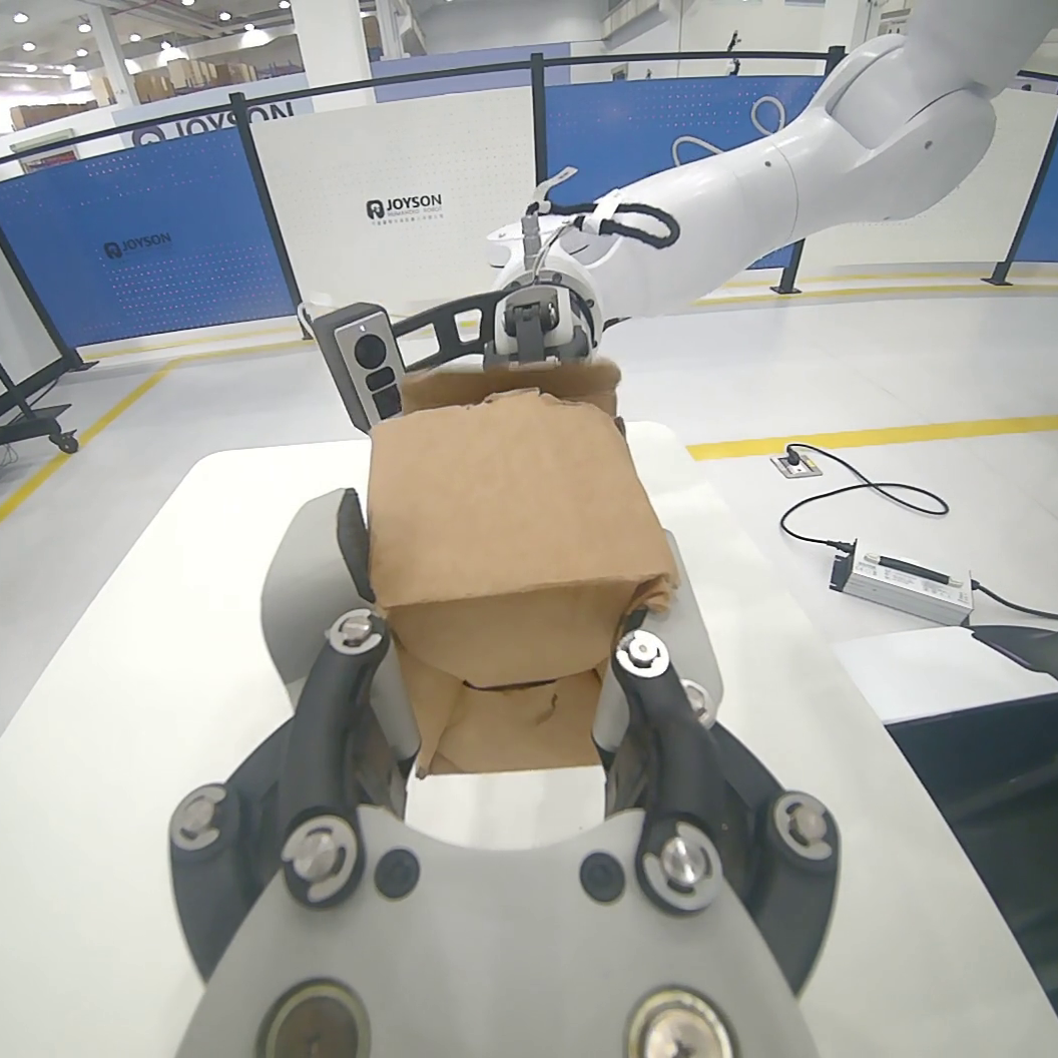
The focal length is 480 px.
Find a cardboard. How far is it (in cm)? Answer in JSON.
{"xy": [518, 538], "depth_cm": 11.0}
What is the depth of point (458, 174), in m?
2.369
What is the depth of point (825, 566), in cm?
120.1
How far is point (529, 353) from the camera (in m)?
0.210
